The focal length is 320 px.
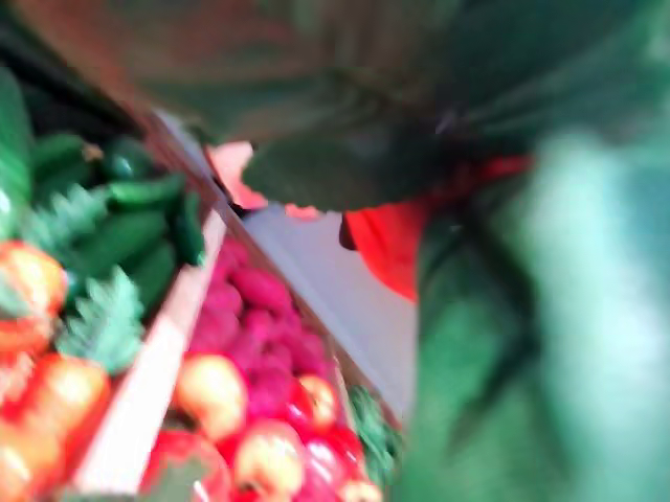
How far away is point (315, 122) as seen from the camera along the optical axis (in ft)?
0.286

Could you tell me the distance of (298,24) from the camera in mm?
65

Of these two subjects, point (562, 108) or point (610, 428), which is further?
point (562, 108)

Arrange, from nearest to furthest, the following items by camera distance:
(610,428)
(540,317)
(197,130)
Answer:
(610,428) → (540,317) → (197,130)

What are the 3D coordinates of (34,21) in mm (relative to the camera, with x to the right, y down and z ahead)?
(-58, -45, 58)

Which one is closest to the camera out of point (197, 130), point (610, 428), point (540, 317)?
point (610, 428)

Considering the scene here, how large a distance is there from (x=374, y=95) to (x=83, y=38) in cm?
6.0

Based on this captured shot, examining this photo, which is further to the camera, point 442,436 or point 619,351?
point 442,436

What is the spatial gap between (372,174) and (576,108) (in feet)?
0.152

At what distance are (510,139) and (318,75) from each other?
4.9cm

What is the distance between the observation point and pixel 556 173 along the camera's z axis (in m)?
0.074

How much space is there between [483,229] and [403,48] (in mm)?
41

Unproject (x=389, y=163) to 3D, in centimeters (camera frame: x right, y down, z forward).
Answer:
(1.2, -2.5, 8.1)

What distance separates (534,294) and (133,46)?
92 mm

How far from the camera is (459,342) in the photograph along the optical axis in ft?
0.215

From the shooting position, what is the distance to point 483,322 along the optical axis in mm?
63

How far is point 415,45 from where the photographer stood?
0.065m

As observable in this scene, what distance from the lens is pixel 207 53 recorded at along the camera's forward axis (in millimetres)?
62

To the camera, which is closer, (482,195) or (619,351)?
(619,351)

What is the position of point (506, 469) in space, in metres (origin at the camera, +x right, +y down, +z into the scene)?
(0.028, 0.036, 0.055)

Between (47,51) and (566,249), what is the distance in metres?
0.363

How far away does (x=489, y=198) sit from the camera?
2.66 inches

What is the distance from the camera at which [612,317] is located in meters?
0.047
